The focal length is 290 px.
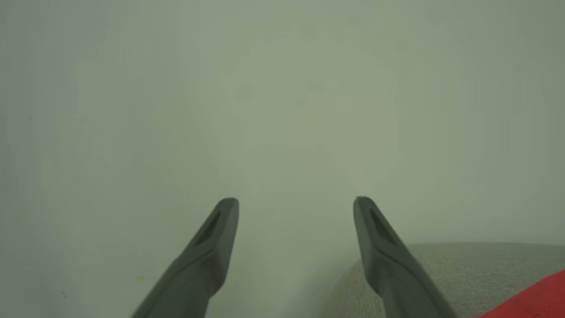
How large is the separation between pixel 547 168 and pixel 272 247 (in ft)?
1.110

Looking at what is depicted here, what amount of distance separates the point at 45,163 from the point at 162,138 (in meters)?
0.148

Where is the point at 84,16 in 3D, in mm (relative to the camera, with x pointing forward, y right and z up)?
(312, -192, 137)

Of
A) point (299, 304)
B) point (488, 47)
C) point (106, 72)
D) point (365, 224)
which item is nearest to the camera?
point (365, 224)

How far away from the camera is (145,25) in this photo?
310 mm

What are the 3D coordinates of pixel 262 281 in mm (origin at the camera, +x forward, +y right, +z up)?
(381, -29, -165)

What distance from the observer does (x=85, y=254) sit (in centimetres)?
39.0

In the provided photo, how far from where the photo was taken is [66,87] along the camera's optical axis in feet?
1.089

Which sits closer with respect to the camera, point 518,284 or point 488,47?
point 518,284

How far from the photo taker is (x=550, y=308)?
124 millimetres

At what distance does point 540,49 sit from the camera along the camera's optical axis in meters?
0.279

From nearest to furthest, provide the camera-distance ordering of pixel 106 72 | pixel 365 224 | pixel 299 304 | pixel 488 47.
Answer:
pixel 365 224, pixel 488 47, pixel 106 72, pixel 299 304

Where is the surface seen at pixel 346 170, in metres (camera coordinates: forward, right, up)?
(0.331, 0.072, -0.014)

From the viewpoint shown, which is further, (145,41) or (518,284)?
(145,41)

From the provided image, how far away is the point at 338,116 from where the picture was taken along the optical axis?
0.316 m

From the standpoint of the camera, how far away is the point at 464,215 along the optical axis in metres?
0.332

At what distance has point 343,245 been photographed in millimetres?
357

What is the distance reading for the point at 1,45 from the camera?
1.069 ft

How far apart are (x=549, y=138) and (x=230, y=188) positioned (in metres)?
0.364

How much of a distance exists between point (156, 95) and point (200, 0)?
4.03 inches

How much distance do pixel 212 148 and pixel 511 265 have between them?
1.064 feet

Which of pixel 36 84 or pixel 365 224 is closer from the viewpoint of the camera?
pixel 365 224

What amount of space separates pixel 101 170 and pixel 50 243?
140 millimetres
